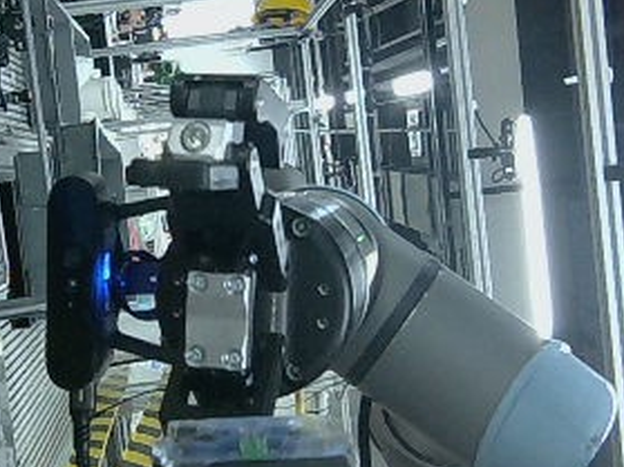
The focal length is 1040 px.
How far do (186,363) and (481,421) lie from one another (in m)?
0.189

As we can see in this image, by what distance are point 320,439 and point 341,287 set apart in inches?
7.26

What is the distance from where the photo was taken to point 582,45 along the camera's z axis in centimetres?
133.2

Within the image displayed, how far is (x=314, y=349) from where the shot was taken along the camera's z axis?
1.180ft

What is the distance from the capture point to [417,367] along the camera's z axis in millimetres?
478

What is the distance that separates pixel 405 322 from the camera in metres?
0.480

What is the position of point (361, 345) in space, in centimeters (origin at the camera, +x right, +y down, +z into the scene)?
(2.1, 5.0, 46.8)

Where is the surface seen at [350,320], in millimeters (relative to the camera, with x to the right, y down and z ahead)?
(13, 31, 378)

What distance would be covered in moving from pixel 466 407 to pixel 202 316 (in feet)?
0.627

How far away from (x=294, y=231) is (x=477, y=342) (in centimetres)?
14.7

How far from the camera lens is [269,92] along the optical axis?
0.306 m

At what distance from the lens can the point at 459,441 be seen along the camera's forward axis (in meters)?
0.484

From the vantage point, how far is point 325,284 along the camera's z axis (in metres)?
0.369

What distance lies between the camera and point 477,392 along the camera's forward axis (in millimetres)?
477

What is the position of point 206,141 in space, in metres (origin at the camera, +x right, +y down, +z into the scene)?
(-0.030, -0.026, 0.295)

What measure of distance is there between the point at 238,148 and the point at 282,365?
77 millimetres

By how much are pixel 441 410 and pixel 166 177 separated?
229 millimetres

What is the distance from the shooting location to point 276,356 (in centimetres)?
32.1
